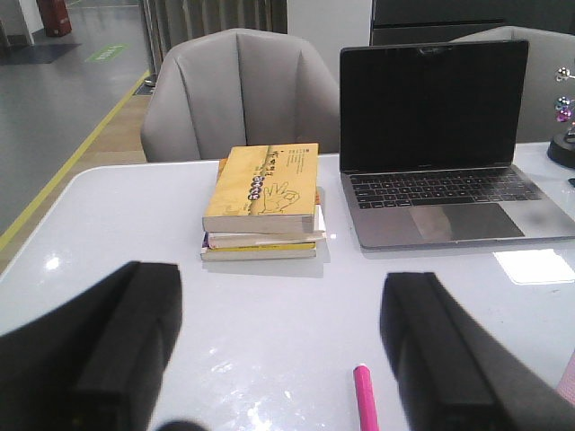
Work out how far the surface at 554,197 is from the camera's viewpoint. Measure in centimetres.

Roughly 68.9 centimeters.

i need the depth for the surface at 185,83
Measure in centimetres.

Roughly 102.9 centimeters.

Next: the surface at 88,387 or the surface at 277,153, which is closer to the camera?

The surface at 88,387.

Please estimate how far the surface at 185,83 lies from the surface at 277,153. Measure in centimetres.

Roughly 43.6 centimeters.

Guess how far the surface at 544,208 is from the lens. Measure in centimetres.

Roughly 64.9 centimeters.

